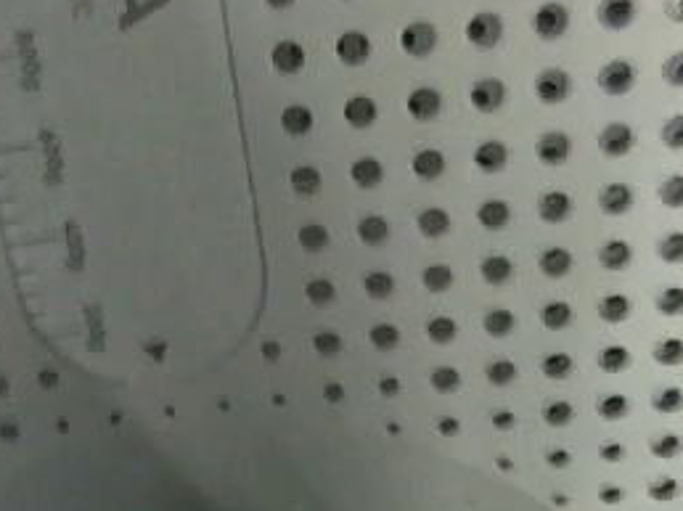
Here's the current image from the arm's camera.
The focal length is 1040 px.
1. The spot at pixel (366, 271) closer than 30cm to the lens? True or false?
true
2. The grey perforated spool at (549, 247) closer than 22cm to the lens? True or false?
true
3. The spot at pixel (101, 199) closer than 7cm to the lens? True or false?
false
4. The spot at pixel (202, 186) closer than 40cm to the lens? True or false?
true
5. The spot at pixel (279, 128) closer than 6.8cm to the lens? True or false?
false
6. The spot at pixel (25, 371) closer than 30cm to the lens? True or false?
true
